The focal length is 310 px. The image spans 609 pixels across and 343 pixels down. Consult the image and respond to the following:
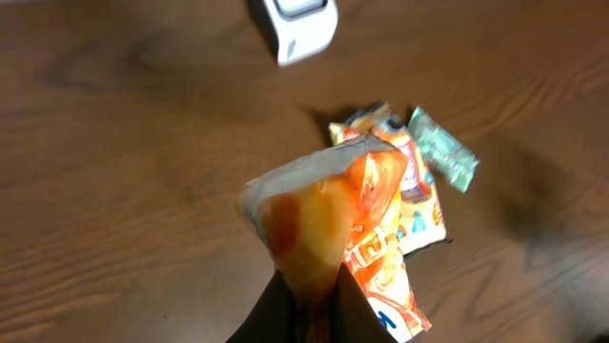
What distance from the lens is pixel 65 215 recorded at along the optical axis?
12.59 inches

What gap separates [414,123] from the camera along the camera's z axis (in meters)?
0.437

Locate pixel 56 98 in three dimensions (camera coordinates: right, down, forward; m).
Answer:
(-0.275, -0.081, 0.336)

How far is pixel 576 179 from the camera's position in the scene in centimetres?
53.6

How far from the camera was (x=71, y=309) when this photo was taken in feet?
1.009

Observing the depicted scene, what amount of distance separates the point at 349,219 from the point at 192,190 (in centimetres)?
31.2

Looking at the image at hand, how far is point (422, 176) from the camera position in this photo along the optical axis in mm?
399

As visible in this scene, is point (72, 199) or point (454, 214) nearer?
point (72, 199)

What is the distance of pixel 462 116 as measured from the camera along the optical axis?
0.488 m

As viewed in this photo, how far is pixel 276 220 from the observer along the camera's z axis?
3.08 inches

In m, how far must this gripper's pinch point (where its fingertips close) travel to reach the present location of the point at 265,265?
0.287

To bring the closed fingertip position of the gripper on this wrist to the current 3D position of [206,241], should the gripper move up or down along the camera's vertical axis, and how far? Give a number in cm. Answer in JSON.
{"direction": "down", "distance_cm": 4.6}

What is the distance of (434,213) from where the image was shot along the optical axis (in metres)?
0.383

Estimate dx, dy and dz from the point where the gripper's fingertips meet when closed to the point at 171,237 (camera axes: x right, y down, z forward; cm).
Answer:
(-15.0, 4.0, 24.9)

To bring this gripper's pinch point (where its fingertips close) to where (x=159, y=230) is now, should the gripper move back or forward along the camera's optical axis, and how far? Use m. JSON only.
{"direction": "forward", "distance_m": 0.247}

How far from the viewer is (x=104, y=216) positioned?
33.0 cm

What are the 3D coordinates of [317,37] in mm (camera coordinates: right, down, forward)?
(13, -172, 394)

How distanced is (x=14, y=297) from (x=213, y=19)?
0.374 meters

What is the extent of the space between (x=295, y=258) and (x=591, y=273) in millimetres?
659

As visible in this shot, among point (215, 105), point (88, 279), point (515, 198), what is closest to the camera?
point (88, 279)

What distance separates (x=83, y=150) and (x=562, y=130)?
0.736 m

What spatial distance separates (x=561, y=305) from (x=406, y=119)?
1.256 feet

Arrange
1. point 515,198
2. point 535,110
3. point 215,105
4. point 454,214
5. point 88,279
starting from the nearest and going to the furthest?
point 88,279 → point 215,105 → point 454,214 → point 515,198 → point 535,110

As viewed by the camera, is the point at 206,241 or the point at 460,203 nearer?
the point at 206,241

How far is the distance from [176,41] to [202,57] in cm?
3.6

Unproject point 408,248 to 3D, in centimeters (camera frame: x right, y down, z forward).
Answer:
(11.8, 8.9, 35.9)

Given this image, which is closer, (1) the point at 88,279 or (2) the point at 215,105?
(1) the point at 88,279
